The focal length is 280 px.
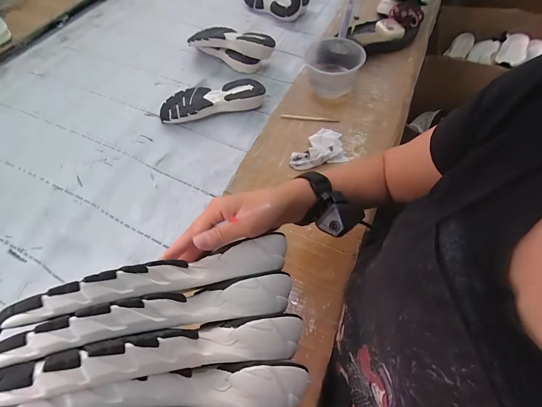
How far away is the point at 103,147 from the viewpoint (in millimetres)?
630

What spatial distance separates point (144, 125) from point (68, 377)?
0.613 m

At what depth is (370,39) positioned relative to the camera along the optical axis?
0.707 meters

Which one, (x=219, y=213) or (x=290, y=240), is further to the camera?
(x=290, y=240)

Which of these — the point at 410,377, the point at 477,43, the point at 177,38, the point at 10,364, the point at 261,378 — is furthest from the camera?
the point at 477,43

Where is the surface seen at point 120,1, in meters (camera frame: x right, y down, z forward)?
(-0.513, -0.688, 0.958)

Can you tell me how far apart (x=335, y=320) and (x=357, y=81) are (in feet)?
1.702

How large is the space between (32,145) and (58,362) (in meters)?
0.675

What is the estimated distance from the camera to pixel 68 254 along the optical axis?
50.7cm

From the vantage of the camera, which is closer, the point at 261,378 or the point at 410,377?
the point at 410,377

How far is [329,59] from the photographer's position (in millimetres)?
677

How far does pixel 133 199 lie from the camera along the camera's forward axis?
0.563 metres

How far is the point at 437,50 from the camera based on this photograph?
1347 mm

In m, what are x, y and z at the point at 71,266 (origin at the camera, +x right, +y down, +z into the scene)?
(-0.351, 0.110, 0.494)

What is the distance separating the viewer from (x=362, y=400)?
0.308 metres

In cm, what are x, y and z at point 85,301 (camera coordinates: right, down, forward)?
(-12.6, 6.6, 19.0)

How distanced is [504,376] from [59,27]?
127.2cm

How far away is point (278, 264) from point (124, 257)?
329 mm

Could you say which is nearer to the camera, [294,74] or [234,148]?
[234,148]

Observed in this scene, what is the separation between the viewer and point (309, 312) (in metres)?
0.407

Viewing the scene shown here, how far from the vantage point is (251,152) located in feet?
1.849

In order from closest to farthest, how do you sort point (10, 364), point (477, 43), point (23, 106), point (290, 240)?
point (10, 364) < point (290, 240) < point (23, 106) < point (477, 43)

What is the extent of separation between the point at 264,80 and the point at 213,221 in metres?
0.585
